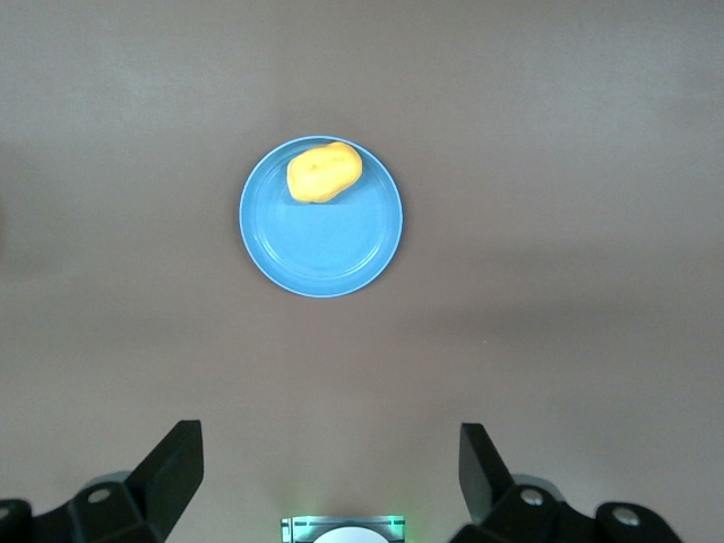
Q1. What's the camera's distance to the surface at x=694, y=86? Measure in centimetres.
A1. around 52.7 centimetres

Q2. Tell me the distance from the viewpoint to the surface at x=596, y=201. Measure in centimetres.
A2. around 56.0 centimetres

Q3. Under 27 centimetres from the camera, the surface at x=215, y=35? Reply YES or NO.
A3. NO

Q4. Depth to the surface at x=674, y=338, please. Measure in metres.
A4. around 0.615 metres

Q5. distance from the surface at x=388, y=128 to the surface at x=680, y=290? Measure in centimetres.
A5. around 45.6 centimetres

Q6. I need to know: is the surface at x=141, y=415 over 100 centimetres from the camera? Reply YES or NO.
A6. NO

